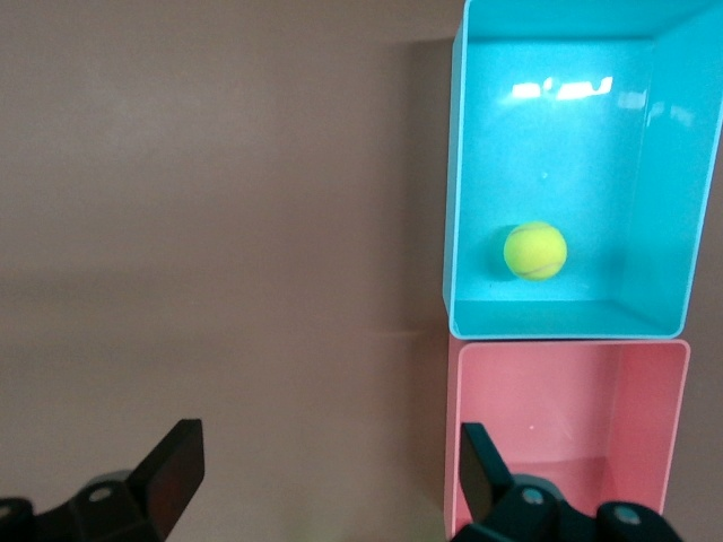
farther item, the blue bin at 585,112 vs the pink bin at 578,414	pink bin
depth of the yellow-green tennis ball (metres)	0.468
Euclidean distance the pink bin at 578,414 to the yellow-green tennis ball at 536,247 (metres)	0.261
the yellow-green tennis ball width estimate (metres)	0.065
